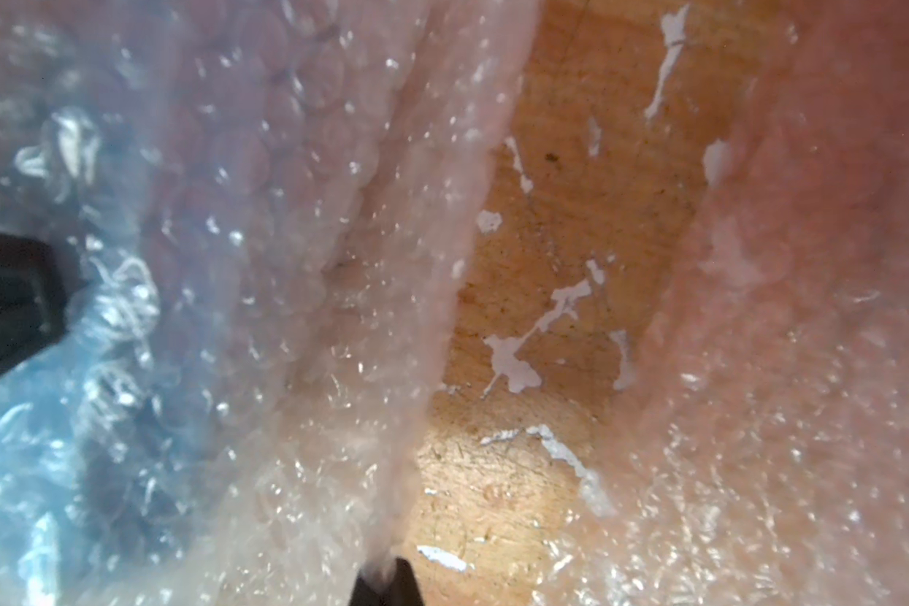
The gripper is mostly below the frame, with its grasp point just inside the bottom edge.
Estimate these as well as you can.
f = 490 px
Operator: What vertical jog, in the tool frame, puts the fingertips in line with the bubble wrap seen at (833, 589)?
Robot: Down by 2.6 centimetres.
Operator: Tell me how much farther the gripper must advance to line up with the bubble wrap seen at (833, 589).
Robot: ~1.9 centimetres.
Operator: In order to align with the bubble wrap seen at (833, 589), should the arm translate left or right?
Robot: Right.
